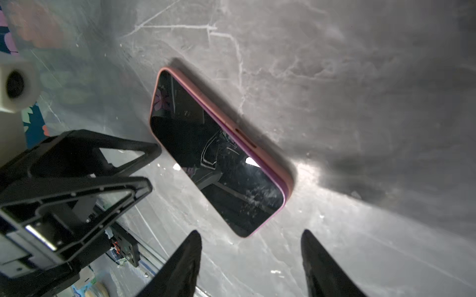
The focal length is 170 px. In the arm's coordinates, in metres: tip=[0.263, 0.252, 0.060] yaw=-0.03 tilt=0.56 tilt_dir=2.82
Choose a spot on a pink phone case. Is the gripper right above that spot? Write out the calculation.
Pink phone case: pixel (273, 169)
Spot straight below the gripper: (271, 202)
Offset right in the picture ≈ -0.001 m
Offset up in the picture ≈ 0.024 m
Picture right, in the arm's axes = (cos(yaw), sin(yaw)) = (cos(-0.03), sin(-0.03)) = (1.000, -0.030)
Picture up, in the arm's axes = (-sin(yaw), cos(yaw)) = (0.030, 1.000)
Move = offset right · picture right + offset up · picture up = -0.001 · (1.000, -0.030) + 0.024 · (0.030, 1.000) = (0.000, 0.024) m
Target = tip + move = (0.263, 0.252) + (0.000, 0.024) = (0.263, 0.276) m
Length of the move = √(0.000² + 0.024²) = 0.024 m
Lined up (within 0.02 m)? 0.024 ≥ 0.02, so no
